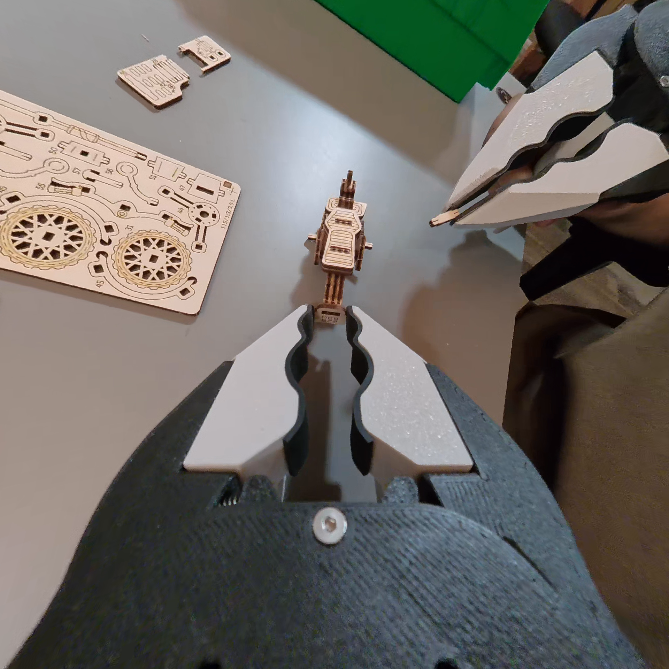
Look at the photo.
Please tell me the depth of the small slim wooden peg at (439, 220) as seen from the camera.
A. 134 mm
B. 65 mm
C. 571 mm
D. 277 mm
A.
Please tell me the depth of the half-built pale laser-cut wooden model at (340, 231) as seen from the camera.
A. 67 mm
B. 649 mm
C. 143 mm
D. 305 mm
C.
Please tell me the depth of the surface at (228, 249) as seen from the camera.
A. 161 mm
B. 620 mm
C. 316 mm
A.
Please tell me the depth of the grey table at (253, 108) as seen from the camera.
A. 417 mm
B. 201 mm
B.
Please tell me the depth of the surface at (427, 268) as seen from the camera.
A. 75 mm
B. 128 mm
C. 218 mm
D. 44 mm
C.
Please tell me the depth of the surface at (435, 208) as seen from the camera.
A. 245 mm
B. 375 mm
A.
